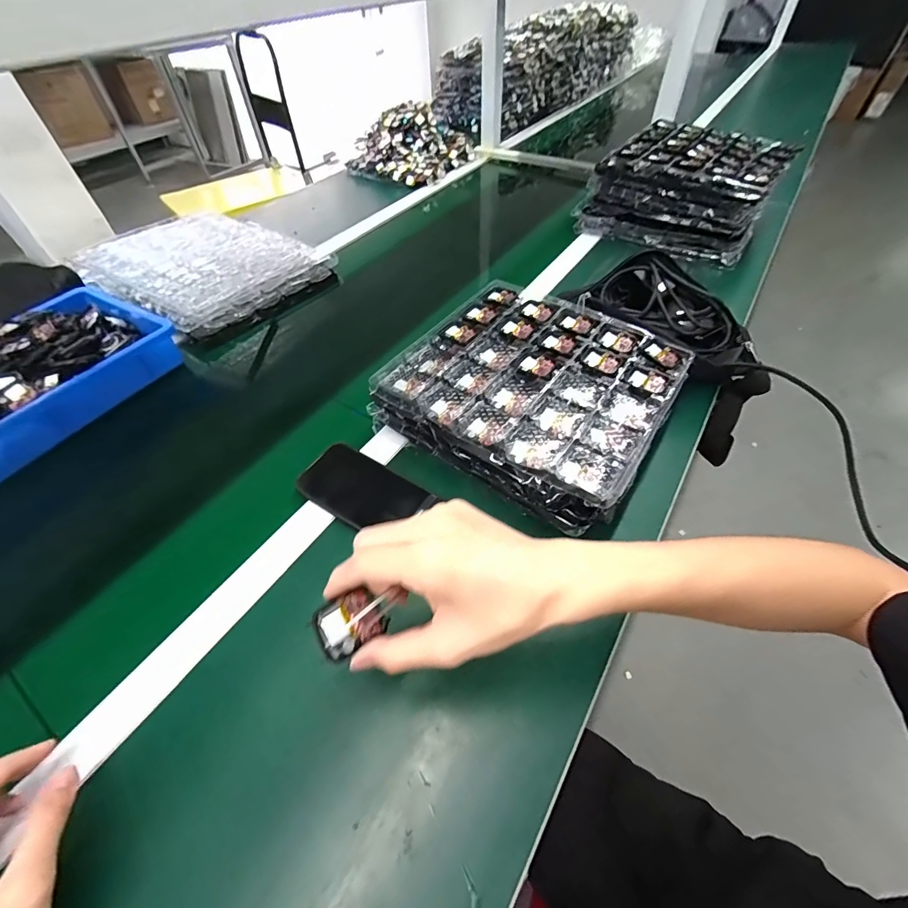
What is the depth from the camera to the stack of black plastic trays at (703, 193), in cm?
81.2
